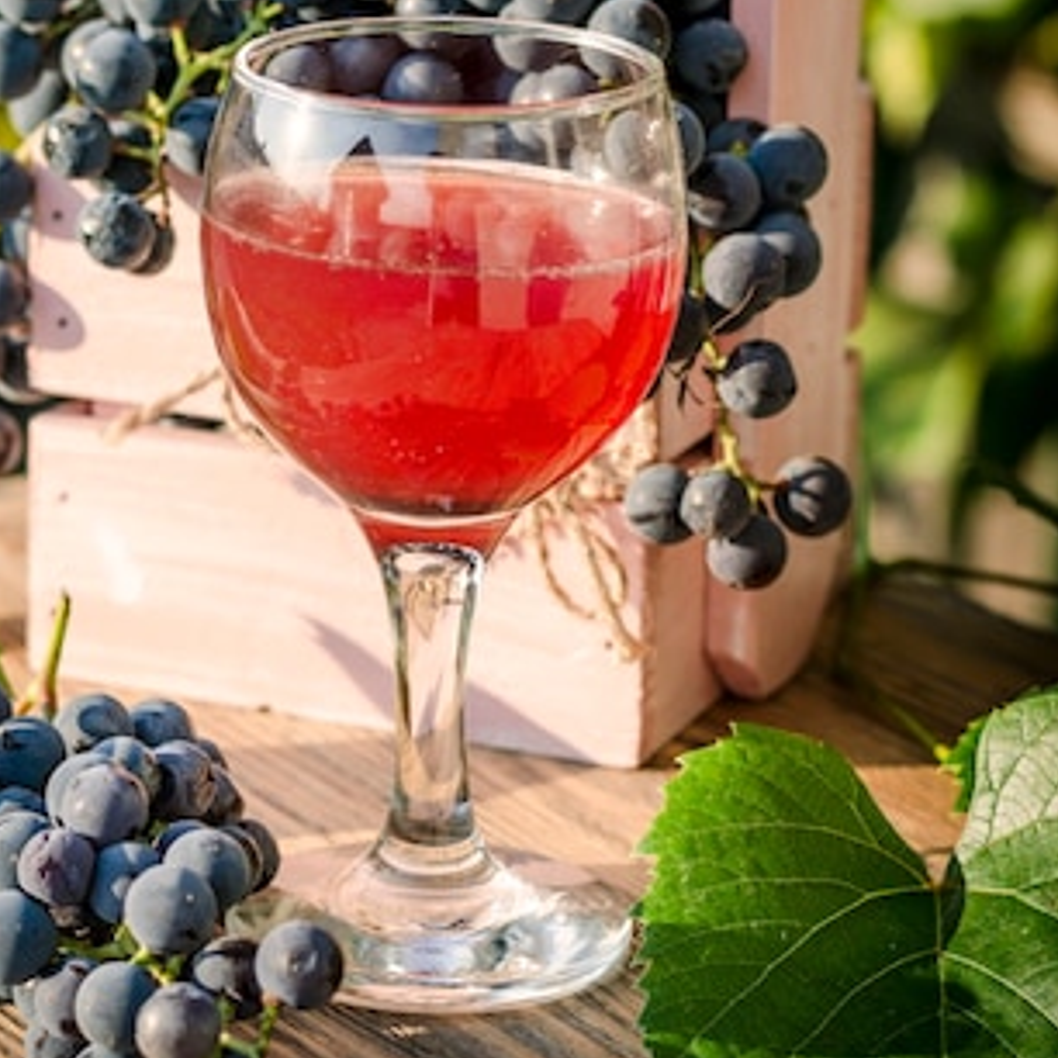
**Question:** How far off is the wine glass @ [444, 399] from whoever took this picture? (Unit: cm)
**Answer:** Close to 91.0 cm.

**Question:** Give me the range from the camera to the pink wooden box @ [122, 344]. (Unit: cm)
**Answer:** The camera is 107.0 cm from the pink wooden box @ [122, 344].

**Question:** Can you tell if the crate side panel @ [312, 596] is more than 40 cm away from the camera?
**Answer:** yes

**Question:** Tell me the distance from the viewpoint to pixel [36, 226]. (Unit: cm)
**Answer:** Roughly 106.9 cm from the viewpoint.

